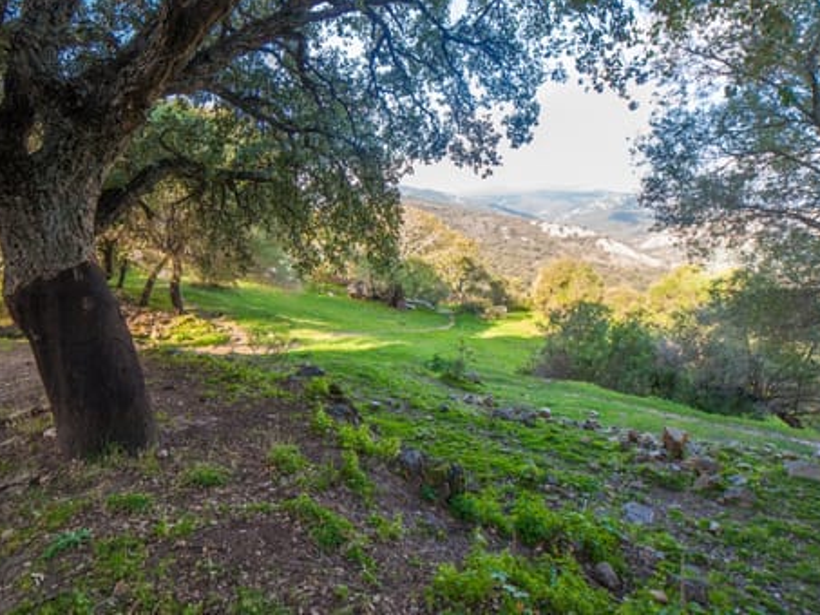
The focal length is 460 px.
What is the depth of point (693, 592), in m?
3.723
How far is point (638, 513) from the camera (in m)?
5.117
